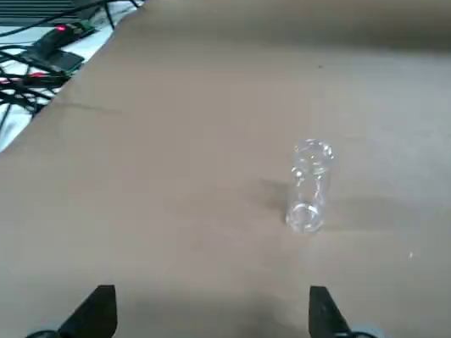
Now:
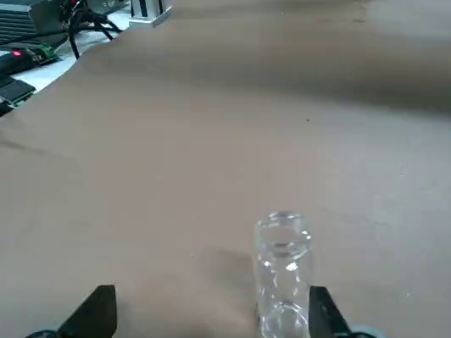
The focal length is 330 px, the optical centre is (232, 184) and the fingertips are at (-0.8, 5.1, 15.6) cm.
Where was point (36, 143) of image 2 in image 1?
[98, 103]
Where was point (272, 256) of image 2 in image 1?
[303, 168]
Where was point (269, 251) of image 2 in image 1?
[301, 165]
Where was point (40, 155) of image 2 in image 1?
[104, 112]
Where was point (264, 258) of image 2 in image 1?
[298, 169]
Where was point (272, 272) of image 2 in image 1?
[301, 180]
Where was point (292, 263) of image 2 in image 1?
[316, 175]
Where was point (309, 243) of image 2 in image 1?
[331, 163]
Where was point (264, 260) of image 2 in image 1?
[297, 171]
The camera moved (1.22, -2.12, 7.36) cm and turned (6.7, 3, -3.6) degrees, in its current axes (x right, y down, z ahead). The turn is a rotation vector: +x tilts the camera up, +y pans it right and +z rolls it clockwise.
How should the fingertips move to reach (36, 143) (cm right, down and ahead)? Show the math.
In image 1: (98, 103)
Lens distortion: small
Corrected for the turn = (98, 103) rotated by (-6.7, -3, 3.6) degrees = (85, 133)
Parallax in x = 85 − 36 = 49 px
Pixels from centre = 85 − 232 = -147 px
Depth = (focal length × move right − pixels from centre × move ahead) / parallax = (330 × 1.22 − (-147) × 7.36) / 49 = (402.6 − (-1081.92)) / 49 = 1484.52 / 49 = 30.3 cm
Right of the camera ≈ -18.2 cm
Down from the camera ≈ -3.8 cm
Offset = (right, down, depth) − fingertips = (-18.2, -3.8, 30.3) − (-0.8, 5.1, 15.6) = (-17.4, -8.9, 14.7) cm
Would the fingertips close on that exact spot? no
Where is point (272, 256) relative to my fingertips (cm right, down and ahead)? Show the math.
In image 1: (303, 168)
Lens distortion: small
Corrected for the turn = (303, 168) rotated by (-6.7, -3, 3.6) degrees = (285, 211)
Parallax in y = 211 − 256 = -45 px
Pixels from centre = 211 − 184 = 27 px
Depth = (focal length × move down − pixels from centre × move ahead) / parallax = (330 × (-2.12) − 27 × 7.36) / (-45) = (-699.6 − 198.72) / (-45) = -898.32 / (-45) = 20.0 cm
Right of the camera = (x − centre x) × depth / focal length = (272 − 232) × 20.0 / 330 = 2.4 cm
Down from the camera = (y − centre y) × depth / focal length = (256 − 184) × 20.0 / 330 = 4.4 cm
Offset = (right, down, depth) − fingertips = (2.4, 4.4, 20.0) − (-0.8, 5.1, 15.6) = (3.2, -0.7, 4.4) cm
Would the fingertips close on that exact spot? no
